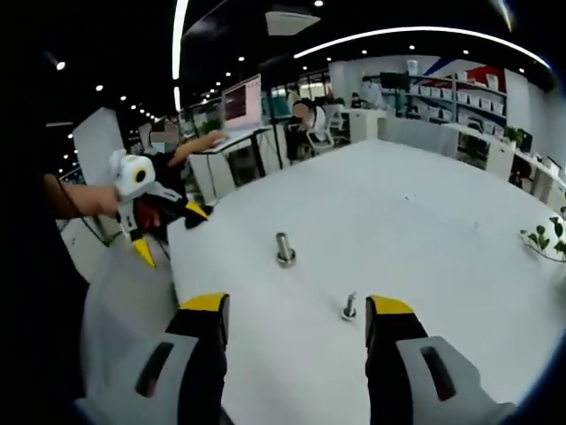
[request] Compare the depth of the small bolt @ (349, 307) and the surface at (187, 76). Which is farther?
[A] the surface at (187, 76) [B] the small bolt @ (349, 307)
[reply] A
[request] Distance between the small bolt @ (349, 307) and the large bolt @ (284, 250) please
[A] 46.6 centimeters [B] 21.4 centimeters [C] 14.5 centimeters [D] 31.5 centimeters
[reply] C
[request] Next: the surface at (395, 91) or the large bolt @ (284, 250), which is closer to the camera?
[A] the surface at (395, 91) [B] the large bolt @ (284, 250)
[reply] B
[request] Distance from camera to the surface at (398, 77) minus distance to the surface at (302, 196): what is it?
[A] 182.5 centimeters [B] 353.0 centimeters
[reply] A
